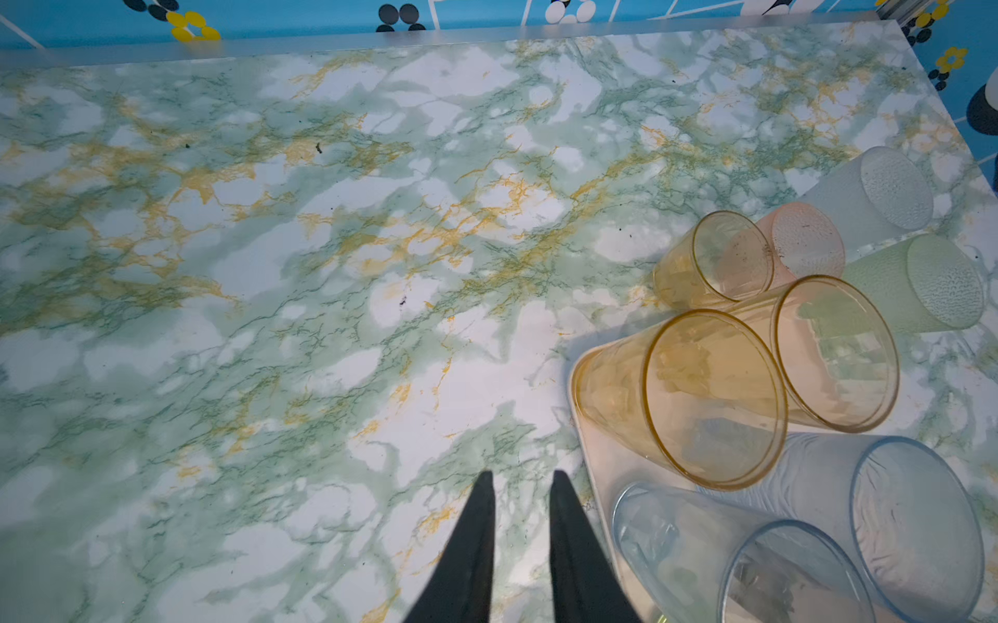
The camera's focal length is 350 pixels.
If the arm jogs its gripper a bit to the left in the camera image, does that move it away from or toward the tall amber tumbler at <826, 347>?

away from

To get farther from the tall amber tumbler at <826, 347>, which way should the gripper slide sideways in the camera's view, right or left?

left

